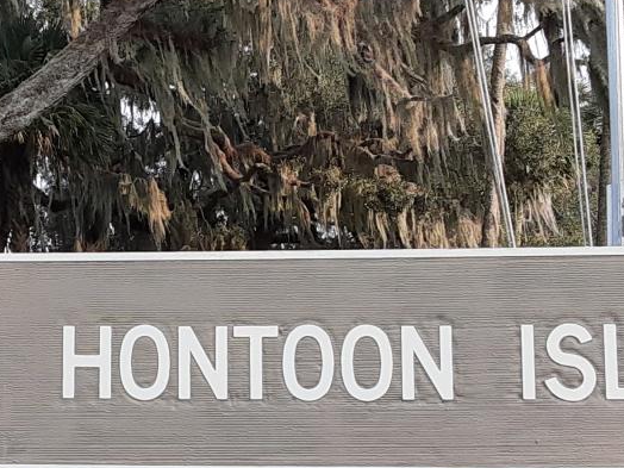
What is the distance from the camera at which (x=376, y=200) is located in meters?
14.4

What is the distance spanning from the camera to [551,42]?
1222 cm

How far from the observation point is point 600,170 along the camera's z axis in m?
11.2

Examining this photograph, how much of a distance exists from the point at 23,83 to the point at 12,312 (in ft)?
26.8

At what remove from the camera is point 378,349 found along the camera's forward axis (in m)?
3.10

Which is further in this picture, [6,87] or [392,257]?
[6,87]

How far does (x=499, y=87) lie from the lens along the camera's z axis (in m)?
13.1

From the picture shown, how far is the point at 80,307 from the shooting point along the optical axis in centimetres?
299

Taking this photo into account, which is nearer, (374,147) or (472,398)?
(472,398)

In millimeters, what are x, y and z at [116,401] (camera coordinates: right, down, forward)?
(-561, 483, 2986)

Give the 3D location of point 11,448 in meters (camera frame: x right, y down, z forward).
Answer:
(-0.86, 0.62, 2.93)

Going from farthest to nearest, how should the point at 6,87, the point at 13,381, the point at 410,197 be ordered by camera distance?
the point at 410,197
the point at 6,87
the point at 13,381

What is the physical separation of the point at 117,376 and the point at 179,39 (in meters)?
9.23

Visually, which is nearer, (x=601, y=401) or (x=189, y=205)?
(x=601, y=401)

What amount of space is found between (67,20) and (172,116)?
1.98 metres

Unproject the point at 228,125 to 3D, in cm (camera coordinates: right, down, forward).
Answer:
(-119, -152, 1494)

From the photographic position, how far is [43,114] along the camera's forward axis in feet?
38.8

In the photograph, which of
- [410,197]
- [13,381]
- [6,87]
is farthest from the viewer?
[410,197]

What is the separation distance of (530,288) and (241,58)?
9.21 m

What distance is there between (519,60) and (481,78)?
4.73 meters

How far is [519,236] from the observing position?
51.2 ft

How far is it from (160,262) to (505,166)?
1156cm

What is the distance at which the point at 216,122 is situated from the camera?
1456 centimetres
